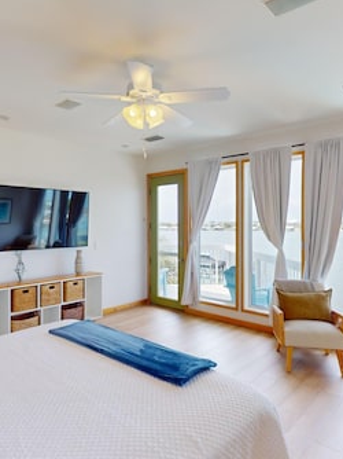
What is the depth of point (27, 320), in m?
3.902
